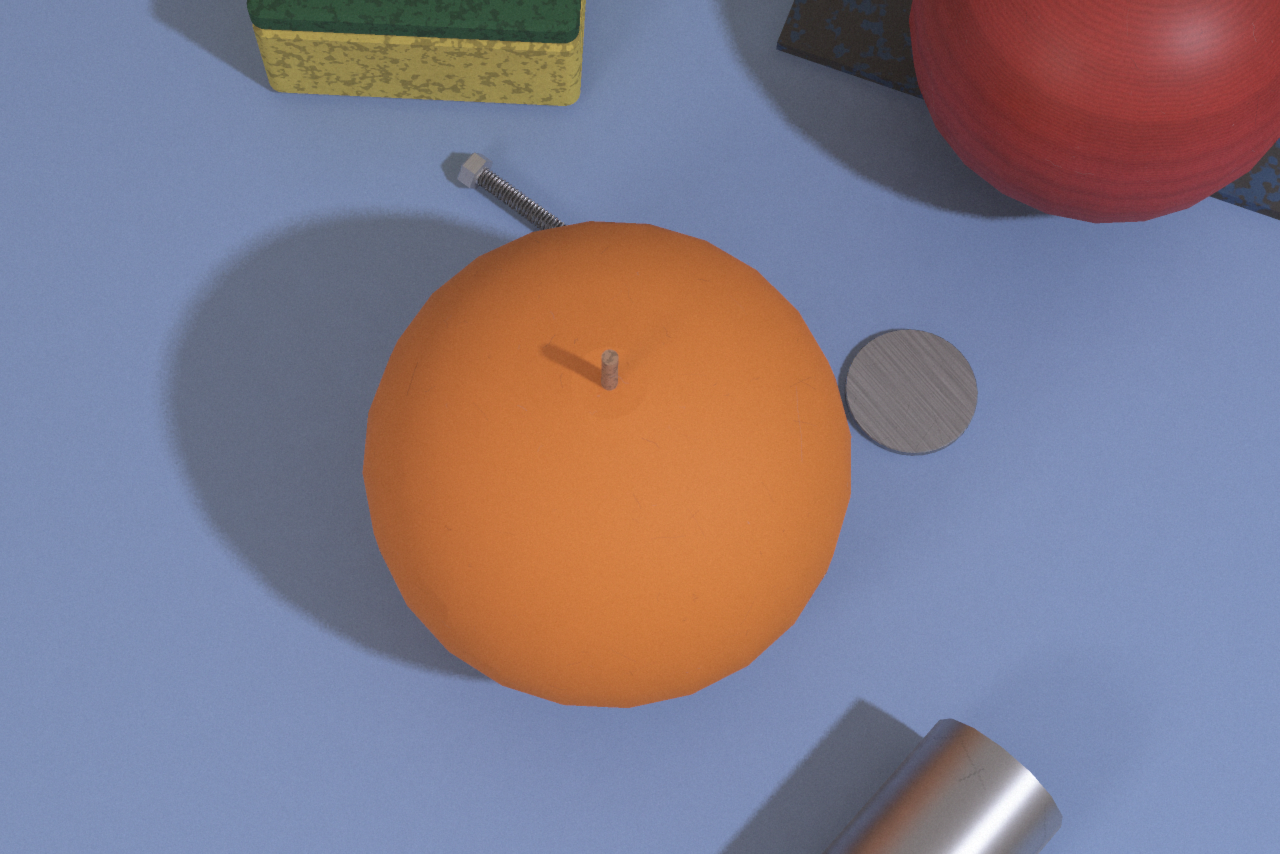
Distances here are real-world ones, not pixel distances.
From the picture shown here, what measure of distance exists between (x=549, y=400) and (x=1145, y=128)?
0.383 ft

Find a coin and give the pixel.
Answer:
(911, 392)

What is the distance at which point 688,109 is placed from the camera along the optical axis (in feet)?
1.357

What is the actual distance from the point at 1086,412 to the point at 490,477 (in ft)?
0.440

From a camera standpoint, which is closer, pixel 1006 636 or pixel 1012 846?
pixel 1012 846

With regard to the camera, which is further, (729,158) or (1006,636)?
(729,158)

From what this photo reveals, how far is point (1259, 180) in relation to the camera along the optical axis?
407 millimetres

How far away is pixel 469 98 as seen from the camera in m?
0.410

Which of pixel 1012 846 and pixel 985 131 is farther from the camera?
pixel 985 131

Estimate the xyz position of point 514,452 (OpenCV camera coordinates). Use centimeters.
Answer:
(-1.9, 0.4, 31.1)

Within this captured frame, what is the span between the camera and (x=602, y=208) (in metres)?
0.406

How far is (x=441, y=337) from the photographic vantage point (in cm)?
32.5

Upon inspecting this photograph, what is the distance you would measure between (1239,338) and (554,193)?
0.444 ft

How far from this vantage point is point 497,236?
15.87 inches

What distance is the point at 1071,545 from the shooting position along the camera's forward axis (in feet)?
1.259

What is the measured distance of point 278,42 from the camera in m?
0.393

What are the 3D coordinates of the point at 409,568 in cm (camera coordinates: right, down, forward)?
(-3.6, 2.2, 32.7)

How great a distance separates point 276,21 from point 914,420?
0.140 meters
